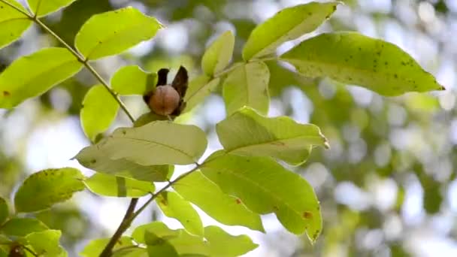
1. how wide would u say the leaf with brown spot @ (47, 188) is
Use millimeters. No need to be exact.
35
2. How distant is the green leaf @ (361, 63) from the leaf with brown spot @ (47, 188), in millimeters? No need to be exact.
327
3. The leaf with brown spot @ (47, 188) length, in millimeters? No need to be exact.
71
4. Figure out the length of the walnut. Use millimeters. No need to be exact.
52
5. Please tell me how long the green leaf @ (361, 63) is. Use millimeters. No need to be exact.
155
